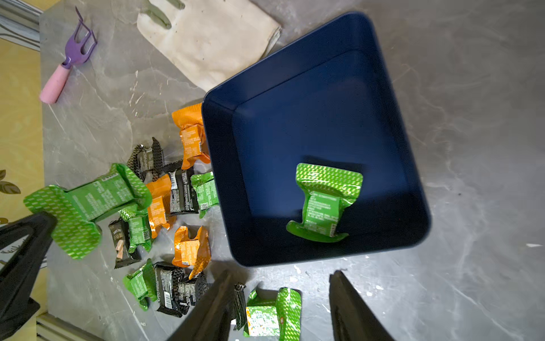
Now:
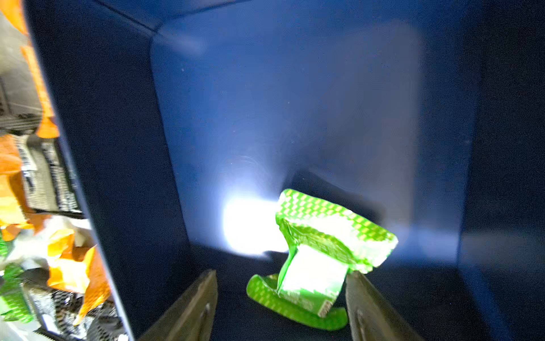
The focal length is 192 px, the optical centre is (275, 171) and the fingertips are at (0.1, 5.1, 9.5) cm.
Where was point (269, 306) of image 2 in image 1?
[301, 235]
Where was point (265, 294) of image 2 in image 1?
[297, 229]
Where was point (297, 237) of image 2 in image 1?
[309, 189]
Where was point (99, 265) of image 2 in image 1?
[203, 238]
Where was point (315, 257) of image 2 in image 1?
[320, 198]
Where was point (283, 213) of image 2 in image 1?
[299, 177]
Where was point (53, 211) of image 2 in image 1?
[182, 211]
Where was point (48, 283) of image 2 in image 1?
[173, 261]
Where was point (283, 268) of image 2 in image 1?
[304, 209]
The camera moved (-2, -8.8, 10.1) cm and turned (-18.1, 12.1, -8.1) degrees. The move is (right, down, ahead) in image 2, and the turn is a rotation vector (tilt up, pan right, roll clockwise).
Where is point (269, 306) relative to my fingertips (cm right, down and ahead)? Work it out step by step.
Same point in image 1: (301, 235)
Lens distortion: small
Corrected for the turn = (301, 235) rotated by (18.1, -12.1, 8.1) degrees = (255, 172)
Disparity in y = 172 - 306 = -134 px
Pixels from centre = 172 - 171 = 1 px
Depth = (focal length * move down - pixels from centre * move ahead) / disparity = (192 * (-8.8) - 1 * 10.1) / (-134) = (-1689.6 - 10.1) / (-134) = -1699.7 / (-134) = 12.7 cm
Right of the camera ≈ -0.4 cm
Down from the camera ≈ 8.4 cm
From the fingertips = (right, down, depth) - fingertips = (-0.4, 8.4, 12.7) - (0.1, 5.1, 9.5) = (-0.5, 3.3, 3.2) cm
Between the fingers? no
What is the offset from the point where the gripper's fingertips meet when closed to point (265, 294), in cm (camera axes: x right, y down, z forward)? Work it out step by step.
Same point in image 1: (297, 229)
Lens distortion: small
Corrected for the turn = (297, 229) rotated by (18.1, -12.1, 8.1) degrees = (252, 166)
Disparity in y = 166 - 294 = -128 px
Pixels from centre = 166 - 171 = -5 px
Depth = (focal length * move down - pixels from centre * move ahead) / disparity = (192 * (-8.8) - (-5) * 10.1) / (-128) = (-1689.6 - (-50.5)) / (-128) = -1639.1 / (-128) = 12.8 cm
Right of the camera ≈ -0.7 cm
Down from the camera ≈ 7.7 cm
From the fingertips = (right, down, depth) - fingertips = (-0.7, 7.7, 12.8) - (0.1, 5.1, 9.5) = (-0.8, 2.6, 3.3) cm
Between the fingers? no
